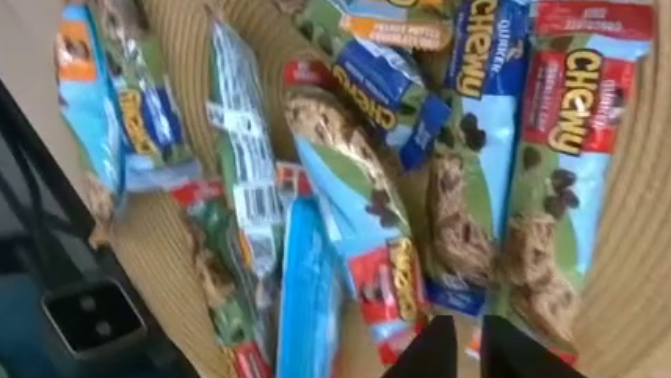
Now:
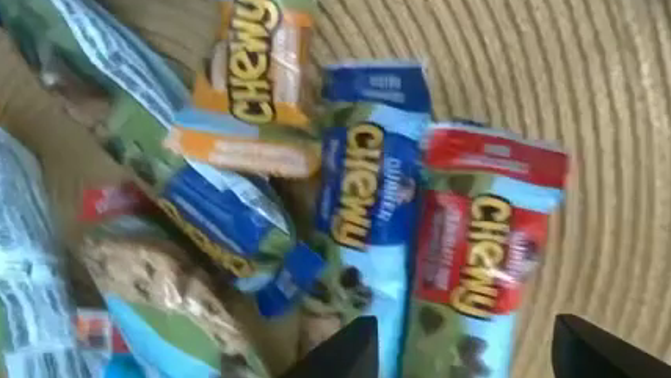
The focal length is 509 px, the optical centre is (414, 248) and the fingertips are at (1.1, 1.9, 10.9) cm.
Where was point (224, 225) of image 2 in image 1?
[378, 83]
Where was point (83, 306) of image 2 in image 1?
[281, 159]
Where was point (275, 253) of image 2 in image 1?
[413, 104]
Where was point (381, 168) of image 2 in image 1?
[495, 29]
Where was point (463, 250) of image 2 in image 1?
[559, 96]
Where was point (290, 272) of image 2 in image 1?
[424, 122]
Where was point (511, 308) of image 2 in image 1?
[599, 146]
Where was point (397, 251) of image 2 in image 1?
[508, 103]
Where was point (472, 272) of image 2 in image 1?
[566, 114]
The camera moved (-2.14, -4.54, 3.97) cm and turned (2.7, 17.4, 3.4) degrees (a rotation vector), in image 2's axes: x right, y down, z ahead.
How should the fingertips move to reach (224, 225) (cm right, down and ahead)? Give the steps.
In image 1: (378, 83)
Lens distortion: small
Corrected for the turn = (378, 83) rotated by (-2.7, -17.4, -3.4) degrees = (206, 105)
Disparity in y = 105 − 225 = -120 px
Pixels from centre = 105 − 248 = -143 px
Depth = (focal length × move down − pixels from centre × move ahead) ÷ disparity = (509 × (-4.54) − (-143) × 3.97) ÷ (-120) = (-2310.86 − (-567.71)) ÷ (-120) = -1743.15 ÷ (-120) = 14.5 cm
Right of the camera = (x − centre x) × depth ÷ focal length = (224 − 414) × 14.5 ÷ 509 = -5.4 cm
Down from the camera = (y − centre y) × depth ÷ focal length = (225 − 248) × 14.5 ÷ 509 = -0.7 cm
From the fingertips = (right, down, depth) − fingertips = (-5.4, -0.7, 14.5) − (1.1, 1.9, 10.9) = (-6.5, -2.6, 3.6) cm
Would closing now pinch that exact spot? no
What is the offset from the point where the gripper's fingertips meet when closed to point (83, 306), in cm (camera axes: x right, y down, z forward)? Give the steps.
In image 1: (281, 159)
Lens distortion: small
Corrected for the turn = (281, 159) rotated by (-2.7, -17.4, -3.4) degrees = (92, 187)
Disparity in y = 187 − 306 = -119 px
Pixels from centre = 187 − 248 = -61 px
Depth = (focal length × move down − pixels from centre × move ahead) ÷ disparity = (509 × (-4.54) − (-61) × 3.97) ÷ (-119) = (-2310.86 − (-242.17)) ÷ (-119) = -2068.69 ÷ (-119) = 17.4 cm
Right of the camera = (x − centre x) × depth ÷ focal length = (83 − 414) × 17.4 ÷ 509 = -11.3 cm
Down from the camera = (y − centre y) × depth ÷ focal length = (306 − 248) × 17.4 ÷ 509 = 2.0 cm
From the fingertips = (right, down, depth) − fingertips = (-11.3, 2.0, 17.4) − (1.1, 1.9, 10.9) = (-12.4, 0.1, 6.5) cm
Would closing now pinch that exact spot? no
